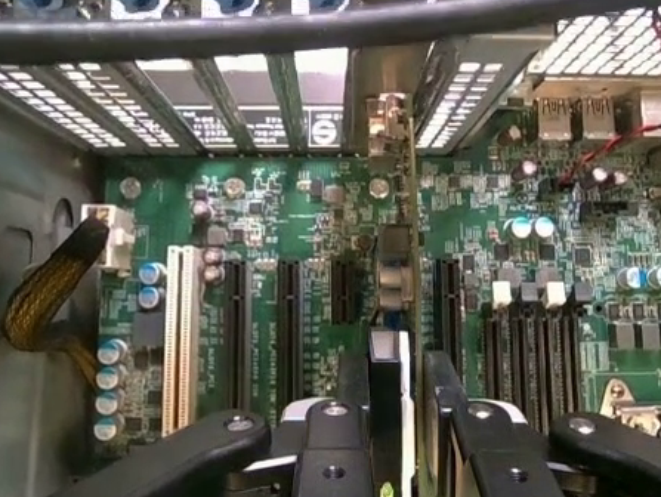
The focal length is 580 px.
- pixel (x=580, y=432) depth: 102 mm
- pixel (x=512, y=77) depth from viewpoint: 152 mm
- pixel (x=6, y=145) depth (from camera): 179 mm
- closest between pixel (x=129, y=312) and pixel (x=209, y=98): pixel (x=209, y=98)
- pixel (x=434, y=163) distance to camera: 237 mm
